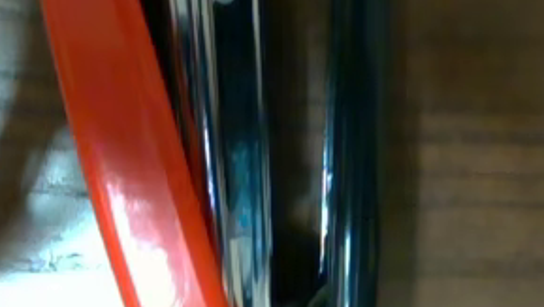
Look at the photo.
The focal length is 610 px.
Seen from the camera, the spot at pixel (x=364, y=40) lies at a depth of 0.082m.
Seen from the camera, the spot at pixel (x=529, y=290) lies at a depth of 0.106m.
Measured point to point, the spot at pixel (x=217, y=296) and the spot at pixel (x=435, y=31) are 0.047m apart.
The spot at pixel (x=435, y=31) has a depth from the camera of 0.086m.
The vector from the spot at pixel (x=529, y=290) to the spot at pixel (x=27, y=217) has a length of 0.086m.
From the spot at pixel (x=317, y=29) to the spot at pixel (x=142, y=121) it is 0.030m.
